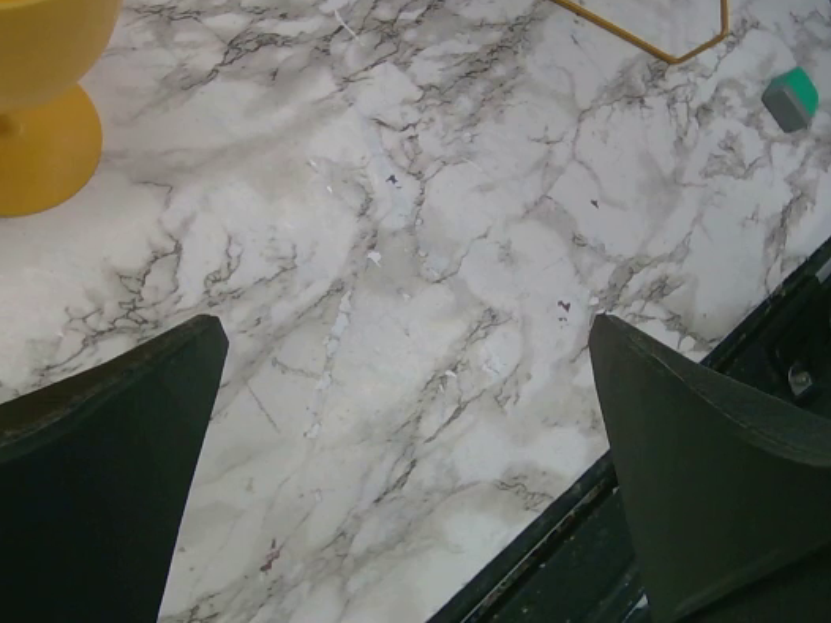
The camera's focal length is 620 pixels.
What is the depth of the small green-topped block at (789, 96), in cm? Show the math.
Real size ≈ 5.1 cm
Opposite edges: (778, 76), (806, 125)
Size in the image = √((806 − 778)² + (125 − 76)²) = 56 px
Distance = focal length × real size / size in the image = 620 × 5.1 / 56 = 56.5 cm
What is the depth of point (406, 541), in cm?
31.5
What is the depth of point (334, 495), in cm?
30.2
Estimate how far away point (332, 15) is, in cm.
35.5
